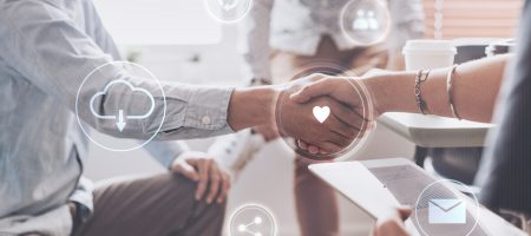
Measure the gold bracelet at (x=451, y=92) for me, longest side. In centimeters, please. 6.5 cm
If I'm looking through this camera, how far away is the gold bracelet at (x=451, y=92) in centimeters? 105.3 cm
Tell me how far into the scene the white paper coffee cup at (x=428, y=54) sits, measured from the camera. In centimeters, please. 110.4 cm
